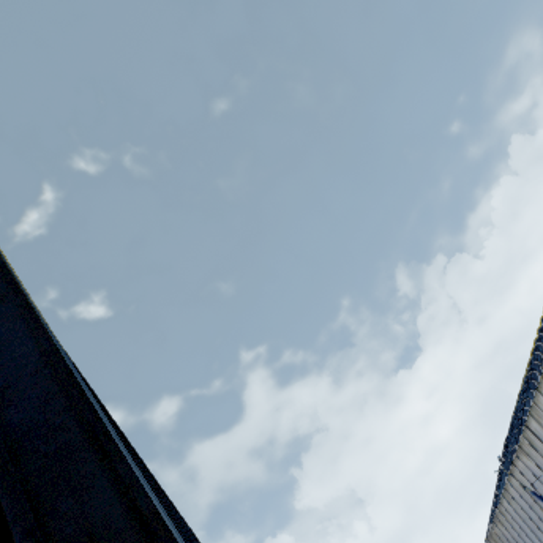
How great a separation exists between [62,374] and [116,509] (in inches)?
20.8

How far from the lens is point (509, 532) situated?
43.8 meters

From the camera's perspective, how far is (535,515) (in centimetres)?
3820

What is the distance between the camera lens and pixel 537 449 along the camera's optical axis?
3508 cm

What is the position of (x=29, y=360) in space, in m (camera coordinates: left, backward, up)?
(0.77, -1.64, -0.30)

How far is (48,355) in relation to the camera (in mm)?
1646

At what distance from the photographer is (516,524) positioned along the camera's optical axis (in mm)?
41735

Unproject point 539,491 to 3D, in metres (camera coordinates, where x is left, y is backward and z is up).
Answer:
(-21.05, -36.80, -17.40)

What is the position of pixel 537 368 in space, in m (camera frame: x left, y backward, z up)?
(-19.78, -35.68, -7.33)

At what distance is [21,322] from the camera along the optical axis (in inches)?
70.9

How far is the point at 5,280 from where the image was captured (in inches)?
79.4

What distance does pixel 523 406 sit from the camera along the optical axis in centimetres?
4125

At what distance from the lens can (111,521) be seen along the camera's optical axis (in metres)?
1.17
